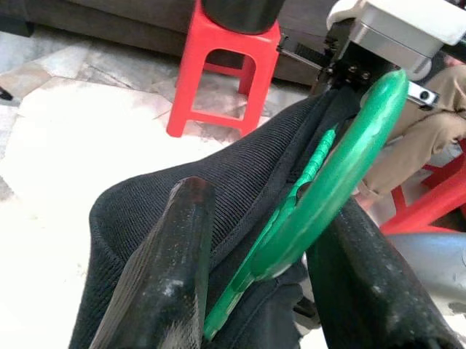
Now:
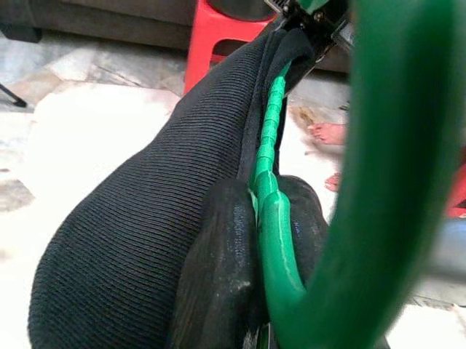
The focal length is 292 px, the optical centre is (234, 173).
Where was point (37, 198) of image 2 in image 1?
[16, 193]
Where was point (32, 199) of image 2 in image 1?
[10, 194]
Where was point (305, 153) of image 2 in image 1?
hidden
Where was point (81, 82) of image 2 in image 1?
[71, 80]
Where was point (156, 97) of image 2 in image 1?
[146, 100]
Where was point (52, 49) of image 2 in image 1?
[43, 44]
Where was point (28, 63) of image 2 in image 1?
[17, 56]
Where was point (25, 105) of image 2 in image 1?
[10, 98]
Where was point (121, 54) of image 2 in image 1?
[113, 55]
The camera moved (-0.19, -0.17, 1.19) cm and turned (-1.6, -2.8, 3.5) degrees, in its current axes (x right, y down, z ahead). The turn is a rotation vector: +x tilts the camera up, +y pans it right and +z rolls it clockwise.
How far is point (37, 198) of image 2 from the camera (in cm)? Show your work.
In image 1: (16, 193)
Lens distortion: small
Corrected for the turn = (16, 193) rotated by (1.6, 2.8, -3.5) degrees = (39, 197)
Disparity in x = 39 - 37 = 2 px, too small to triangulate
Estimated depth ≈ 78.7 cm
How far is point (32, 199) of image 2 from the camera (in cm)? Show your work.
In image 1: (10, 194)
Lens distortion: small
Corrected for the turn = (10, 194) rotated by (1.6, 2.8, -3.5) degrees = (34, 198)
Disparity in x = 34 - 32 = 2 px, too small to triangulate
Estimated depth ≈ 78.1 cm
